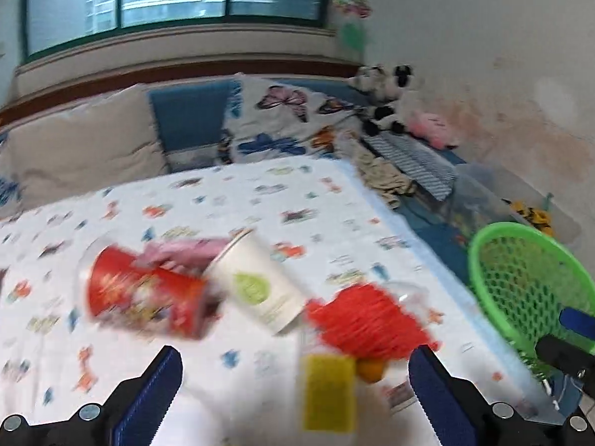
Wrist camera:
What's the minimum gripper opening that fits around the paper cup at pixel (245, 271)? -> approx. 50 millimeters
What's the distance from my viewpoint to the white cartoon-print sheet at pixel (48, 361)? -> approx. 235 millimeters
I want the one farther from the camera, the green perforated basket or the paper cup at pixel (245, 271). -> the green perforated basket
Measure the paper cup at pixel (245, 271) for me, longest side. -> approx. 83 millimeters
